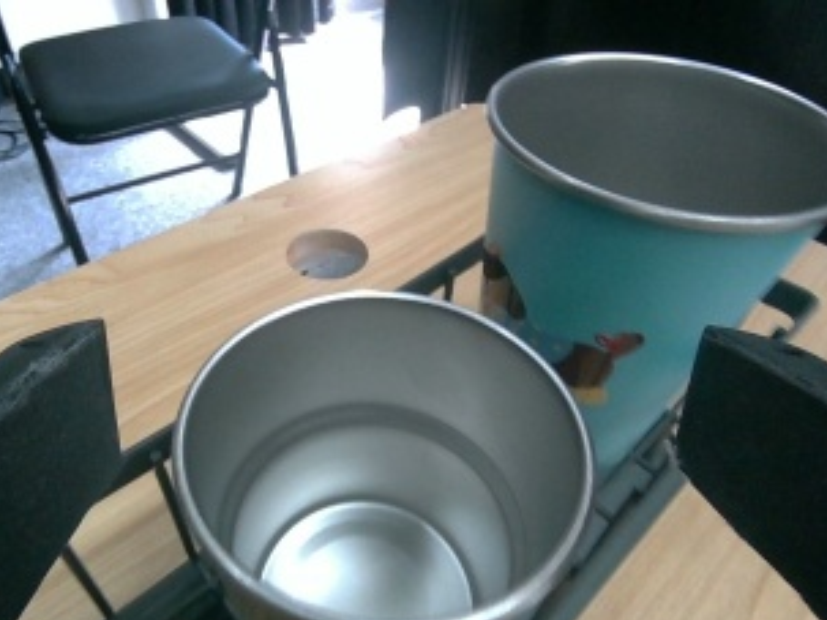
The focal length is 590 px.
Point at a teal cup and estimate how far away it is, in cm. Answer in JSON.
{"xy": [664, 233], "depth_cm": 11.8}
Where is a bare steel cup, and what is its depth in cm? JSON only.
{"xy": [383, 473], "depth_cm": 16.1}
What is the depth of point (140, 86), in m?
0.93
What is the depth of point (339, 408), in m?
0.15
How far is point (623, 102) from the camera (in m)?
0.18
